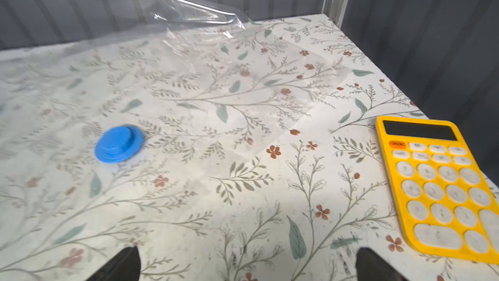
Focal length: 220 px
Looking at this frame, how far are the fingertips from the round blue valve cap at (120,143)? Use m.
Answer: Approximately 0.205 m.
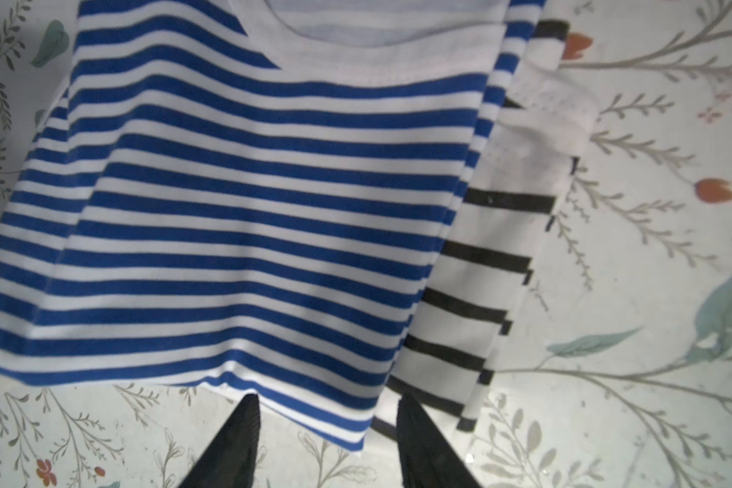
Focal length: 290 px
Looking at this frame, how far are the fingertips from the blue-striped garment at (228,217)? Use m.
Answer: Approximately 0.071 m.
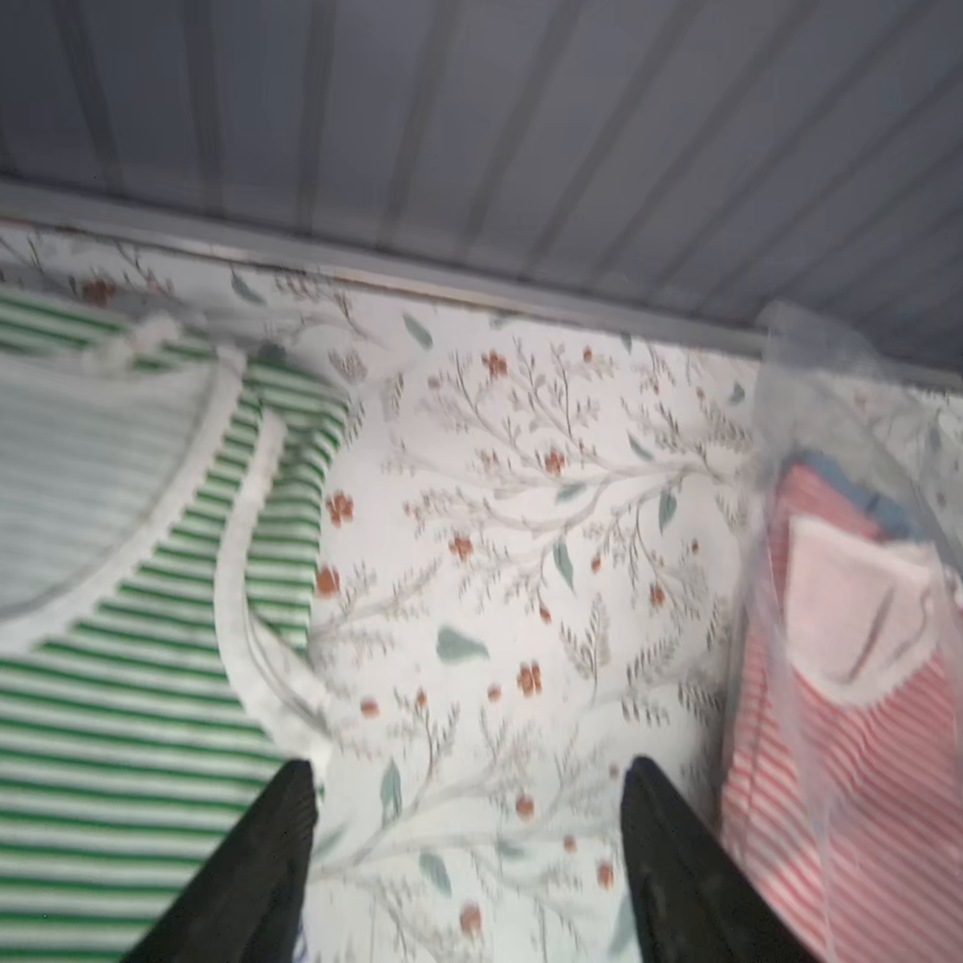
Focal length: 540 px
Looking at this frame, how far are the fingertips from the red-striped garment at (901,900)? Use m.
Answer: Approximately 0.376 m.
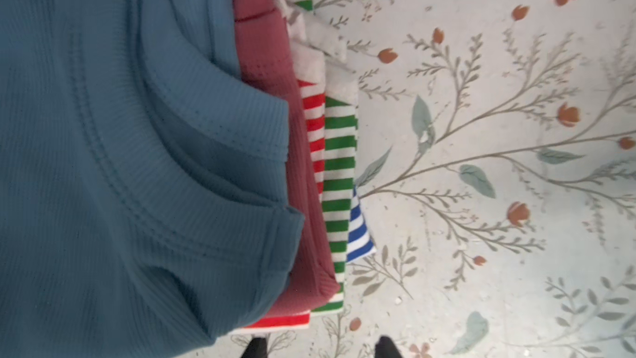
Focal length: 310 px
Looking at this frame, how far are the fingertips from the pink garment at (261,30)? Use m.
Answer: Approximately 0.105 m.
